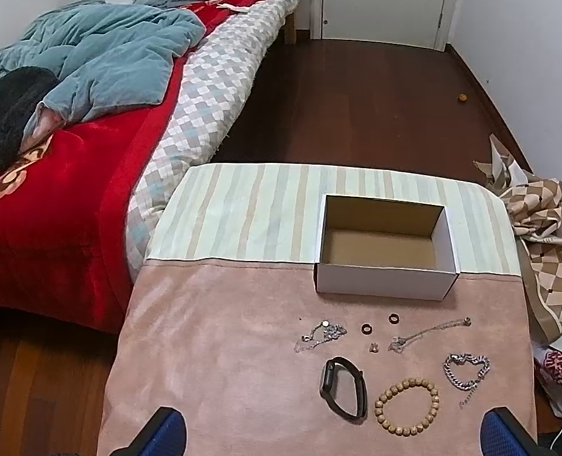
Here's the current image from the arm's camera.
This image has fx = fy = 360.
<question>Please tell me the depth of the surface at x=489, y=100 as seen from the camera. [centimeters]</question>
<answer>Roughly 159.1 cm</answer>
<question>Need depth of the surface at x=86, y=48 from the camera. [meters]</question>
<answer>Roughly 0.913 m</answer>
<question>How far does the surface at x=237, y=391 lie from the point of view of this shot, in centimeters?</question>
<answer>Roughly 39.8 cm</answer>
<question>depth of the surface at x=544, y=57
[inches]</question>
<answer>Roughly 40.9 in</answer>
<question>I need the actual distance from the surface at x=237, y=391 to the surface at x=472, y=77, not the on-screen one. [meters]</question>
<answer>Roughly 2.126 m</answer>
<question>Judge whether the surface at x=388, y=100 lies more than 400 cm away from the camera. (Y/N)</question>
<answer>N</answer>
